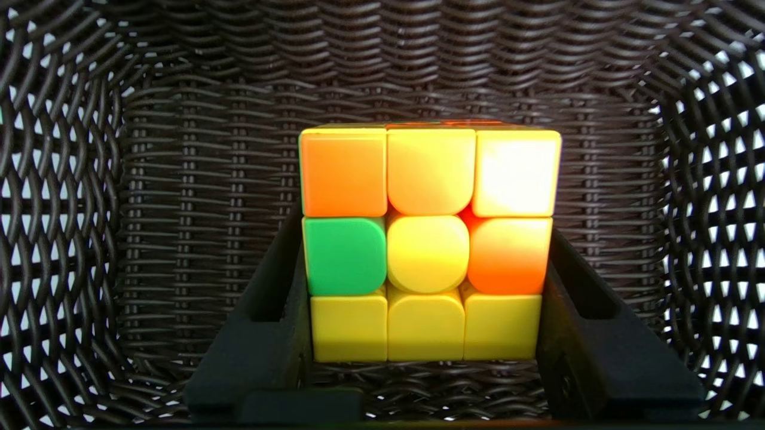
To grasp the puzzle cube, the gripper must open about 2cm.
